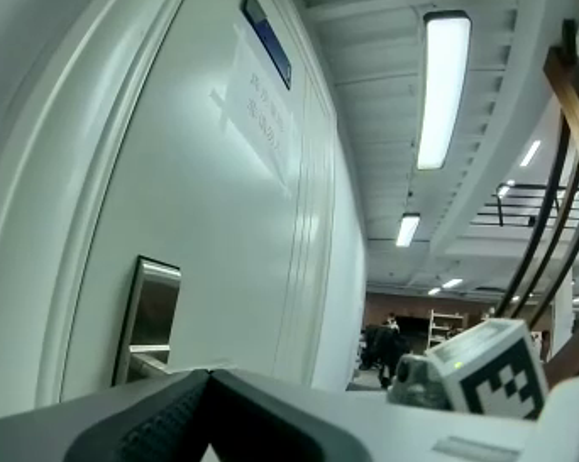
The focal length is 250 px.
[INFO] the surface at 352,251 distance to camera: 87 in
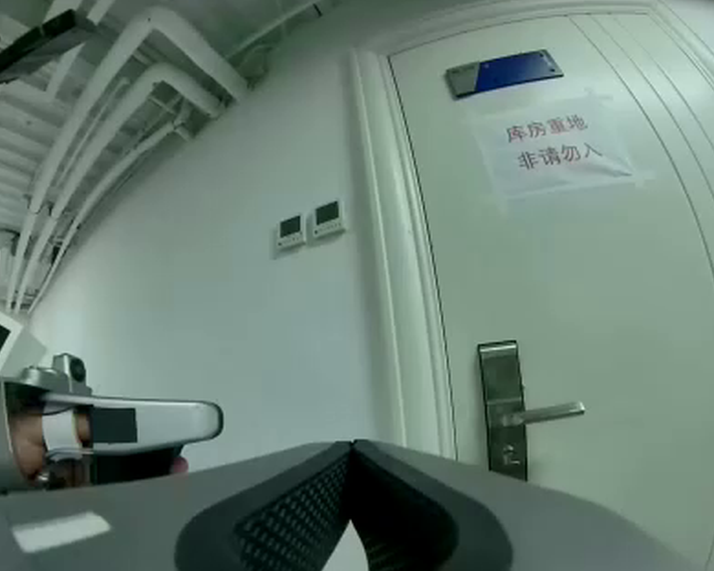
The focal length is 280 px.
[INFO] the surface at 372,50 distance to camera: 29 in
